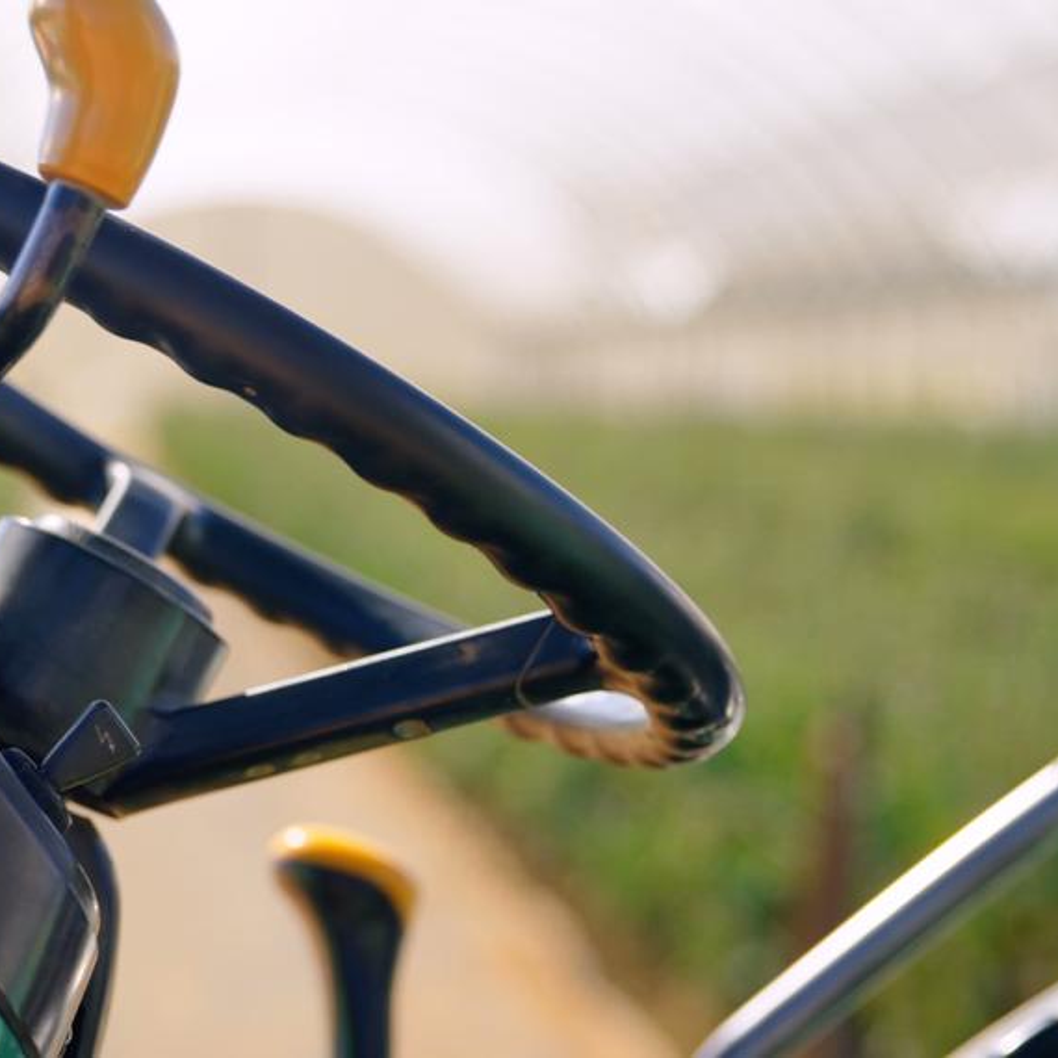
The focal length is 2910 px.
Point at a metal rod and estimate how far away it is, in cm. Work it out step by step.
Location: (349, 709)
Endpoints: (73, 795), (587, 641)
Size in pixels = sqrt((587 - 73)^2 + (795 - 641)^2) = 537 px
True size: about 17.6 cm
Distance = focal length * true size / size in pixels = 2910 * 17.6 / 537 = 95.4 cm
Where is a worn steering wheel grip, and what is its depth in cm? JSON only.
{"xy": [268, 381], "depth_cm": 84.2}
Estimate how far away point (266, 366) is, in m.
0.84
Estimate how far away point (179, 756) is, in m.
0.96
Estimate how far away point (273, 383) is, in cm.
84.3
